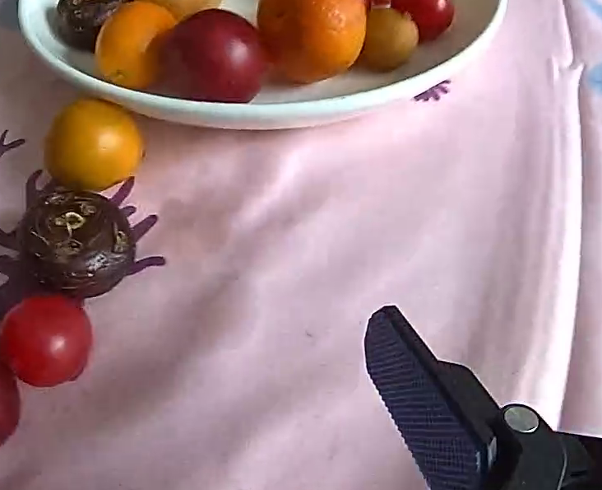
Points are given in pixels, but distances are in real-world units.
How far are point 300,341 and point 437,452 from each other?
3.16 inches

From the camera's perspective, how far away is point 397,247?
18.0cm

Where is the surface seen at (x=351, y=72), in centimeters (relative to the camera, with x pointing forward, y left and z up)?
(21.2, -2.4, 7.3)

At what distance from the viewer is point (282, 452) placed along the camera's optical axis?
145mm

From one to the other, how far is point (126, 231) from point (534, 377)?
148 mm

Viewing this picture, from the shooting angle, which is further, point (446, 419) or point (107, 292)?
point (107, 292)

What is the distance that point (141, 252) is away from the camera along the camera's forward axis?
17.8 centimetres

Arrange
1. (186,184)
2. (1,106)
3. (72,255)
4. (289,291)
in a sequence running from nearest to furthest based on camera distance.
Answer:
(72,255) < (289,291) < (186,184) < (1,106)

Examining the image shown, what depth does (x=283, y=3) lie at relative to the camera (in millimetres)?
179

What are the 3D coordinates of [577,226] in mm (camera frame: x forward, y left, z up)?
(182, -113, 3)

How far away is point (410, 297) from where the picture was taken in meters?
0.171

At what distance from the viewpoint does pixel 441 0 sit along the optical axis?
0.677 ft

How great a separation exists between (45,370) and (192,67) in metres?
0.118

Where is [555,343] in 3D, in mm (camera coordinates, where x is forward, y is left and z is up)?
(159, -90, -36)

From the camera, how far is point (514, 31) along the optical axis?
0.244m

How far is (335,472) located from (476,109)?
15.9 cm

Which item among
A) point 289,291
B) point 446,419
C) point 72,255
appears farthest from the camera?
point 289,291

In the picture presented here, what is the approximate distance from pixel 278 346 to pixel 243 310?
1.7 centimetres

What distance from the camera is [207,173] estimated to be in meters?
0.196

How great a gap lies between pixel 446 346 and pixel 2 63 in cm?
25.7

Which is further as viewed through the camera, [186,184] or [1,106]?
[1,106]

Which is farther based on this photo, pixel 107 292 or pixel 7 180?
pixel 7 180

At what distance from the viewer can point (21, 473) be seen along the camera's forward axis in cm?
13.4
